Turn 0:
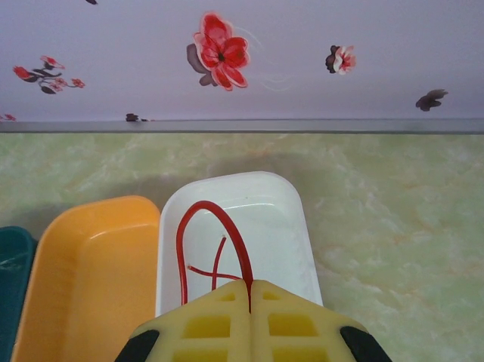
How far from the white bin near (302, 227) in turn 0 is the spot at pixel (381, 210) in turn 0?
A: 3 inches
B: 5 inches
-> B: 5 inches
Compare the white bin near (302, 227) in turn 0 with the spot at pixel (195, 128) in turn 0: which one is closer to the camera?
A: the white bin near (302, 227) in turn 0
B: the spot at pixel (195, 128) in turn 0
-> A: the white bin near (302, 227) in turn 0
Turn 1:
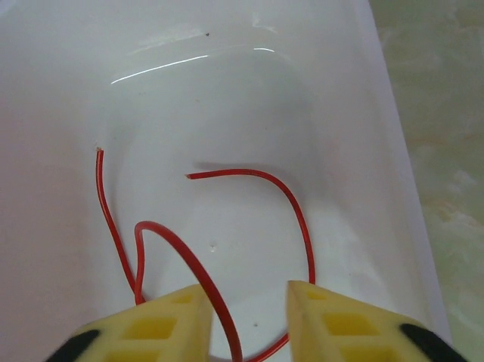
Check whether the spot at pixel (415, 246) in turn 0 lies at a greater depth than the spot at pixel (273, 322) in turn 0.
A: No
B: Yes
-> B: Yes
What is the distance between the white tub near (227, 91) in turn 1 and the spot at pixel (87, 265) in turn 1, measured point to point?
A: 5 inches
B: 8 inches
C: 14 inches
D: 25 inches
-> A: 5 inches
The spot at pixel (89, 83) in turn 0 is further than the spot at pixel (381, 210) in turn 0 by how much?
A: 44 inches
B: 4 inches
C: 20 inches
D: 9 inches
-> B: 4 inches
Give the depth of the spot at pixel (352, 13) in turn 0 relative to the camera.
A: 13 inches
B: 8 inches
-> A: 13 inches
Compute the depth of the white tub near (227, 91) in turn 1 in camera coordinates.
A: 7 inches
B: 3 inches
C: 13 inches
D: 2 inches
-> A: 7 inches
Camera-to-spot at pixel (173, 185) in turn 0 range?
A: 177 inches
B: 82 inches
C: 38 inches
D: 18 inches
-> D: 18 inches
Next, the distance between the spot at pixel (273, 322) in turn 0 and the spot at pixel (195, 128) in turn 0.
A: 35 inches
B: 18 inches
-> B: 18 inches
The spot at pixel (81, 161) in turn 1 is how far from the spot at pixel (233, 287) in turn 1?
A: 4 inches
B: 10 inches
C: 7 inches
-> A: 4 inches
